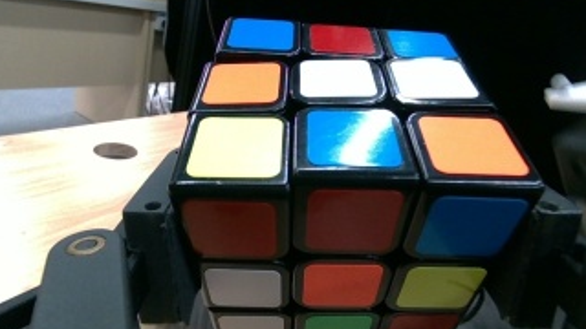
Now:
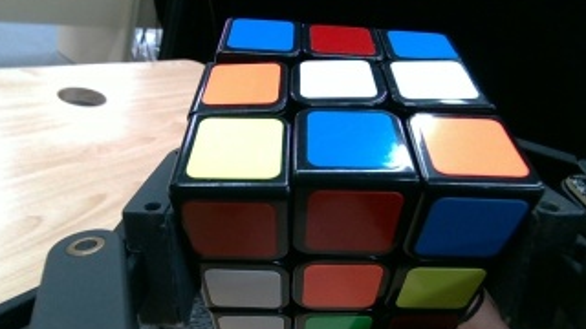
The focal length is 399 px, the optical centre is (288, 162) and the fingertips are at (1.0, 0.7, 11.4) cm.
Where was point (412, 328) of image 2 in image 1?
[455, 318]
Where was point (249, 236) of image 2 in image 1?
[328, 231]
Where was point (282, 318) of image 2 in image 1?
[370, 317]
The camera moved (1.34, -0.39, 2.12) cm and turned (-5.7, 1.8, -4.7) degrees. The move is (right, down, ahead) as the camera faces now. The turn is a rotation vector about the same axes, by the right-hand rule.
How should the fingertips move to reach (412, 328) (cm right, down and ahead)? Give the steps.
Same point in image 1: (455, 318)
Lens distortion: small
Without the rotation = (455, 318) rotated by (5.7, -1.8, 4.7) degrees = (424, 284)
Disparity in y = 284 − 328 = -44 px
Pixels from centre = 284 − 162 = 122 px
Depth = (focal length × move down − pixels from centre × move ahead) ÷ disparity = (399 × (-0.39) − 122 × 2.12) ÷ (-44) = (-155.61 − 258.64) ÷ (-44) = -414.25 ÷ (-44) = 9.4 cm
Right of the camera = (x − centre x) × depth ÷ focal length = (412 − 288) × 9.4 ÷ 399 = 2.9 cm
Down from the camera = (y − centre y) × depth ÷ focal length = (328 − 162) × 9.4 ÷ 399 = 3.9 cm
From the fingertips = (right, down, depth) − fingertips = (2.9, 3.9, 9.4) − (1.0, 0.7, 11.4) = (1.9, 3.2, -2.0) cm
Between the fingers? no
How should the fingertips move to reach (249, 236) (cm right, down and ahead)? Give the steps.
Same point in image 1: (328, 231)
Lens distortion: small
Without the rotation = (328, 231) rotated by (5.7, -1.8, 4.7) degrees = (311, 193)
Disparity in x = 311 − 249 = 62 px
Pixels from centre = 311 − 288 = 23 px
Depth = (focal length × move right − pixels from centre × move ahead) ÷ disparity = (399 × 1.34 − 23 × 2.12) ÷ 62 = (534.66 − 48.76) ÷ 62 = 485.9 ÷ 62 = 7.8 cm
Right of the camera = (x − centre x) × depth ÷ focal length = (249 − 288) × 7.8 ÷ 399 = -0.8 cm
Down from the camera = (y − centre y) × depth ÷ focal length = (236 − 162) × 7.8 ÷ 399 = 1.4 cm
From the fingertips = (right, down, depth) − fingertips = (-0.8, 1.4, 7.8) − (1.0, 0.7, 11.4) = (-1.8, 0.7, -3.6) cm
Between the fingers? maybe
